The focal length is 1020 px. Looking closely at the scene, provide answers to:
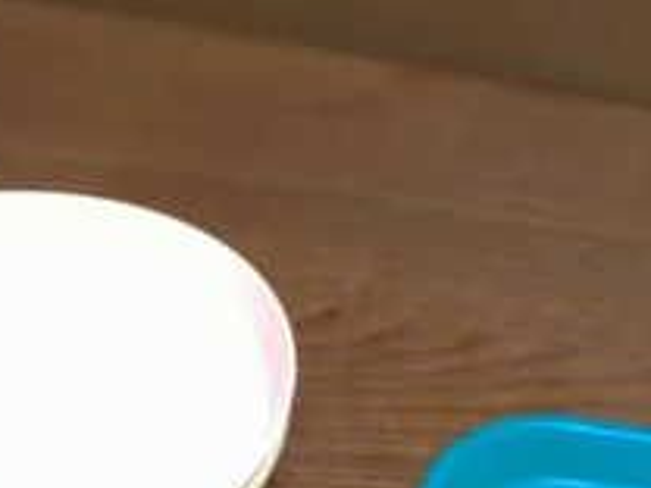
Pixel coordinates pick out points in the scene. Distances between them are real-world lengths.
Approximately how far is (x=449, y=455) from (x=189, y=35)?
360mm

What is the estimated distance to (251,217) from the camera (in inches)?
17.82

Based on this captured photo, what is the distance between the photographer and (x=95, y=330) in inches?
14.83

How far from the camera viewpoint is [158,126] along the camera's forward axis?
20.17 inches

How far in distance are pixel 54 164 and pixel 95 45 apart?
0.429ft

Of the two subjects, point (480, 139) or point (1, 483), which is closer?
point (1, 483)

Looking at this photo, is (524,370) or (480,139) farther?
(480,139)

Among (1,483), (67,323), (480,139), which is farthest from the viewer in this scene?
(480,139)

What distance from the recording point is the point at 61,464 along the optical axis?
32.8 centimetres

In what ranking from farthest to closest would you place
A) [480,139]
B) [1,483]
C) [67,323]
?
[480,139] > [67,323] > [1,483]

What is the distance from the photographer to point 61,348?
1.216 feet

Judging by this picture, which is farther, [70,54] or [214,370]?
[70,54]

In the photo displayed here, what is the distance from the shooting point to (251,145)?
1.661ft

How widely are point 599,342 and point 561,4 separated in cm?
24.5

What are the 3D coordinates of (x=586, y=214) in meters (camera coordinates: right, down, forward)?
(0.127, -0.014, 0.481)

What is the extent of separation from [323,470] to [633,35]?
35.4cm

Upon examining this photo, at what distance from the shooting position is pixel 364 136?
1.729ft

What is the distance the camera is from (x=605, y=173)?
51.6cm

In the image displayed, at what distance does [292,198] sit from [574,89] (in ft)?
0.71

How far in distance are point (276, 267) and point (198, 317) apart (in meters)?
0.07

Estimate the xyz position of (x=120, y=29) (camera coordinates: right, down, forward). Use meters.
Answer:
(-0.113, -0.122, 0.603)

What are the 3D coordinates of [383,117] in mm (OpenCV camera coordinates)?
(32, -68, 546)

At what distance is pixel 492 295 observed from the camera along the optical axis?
42.0 cm
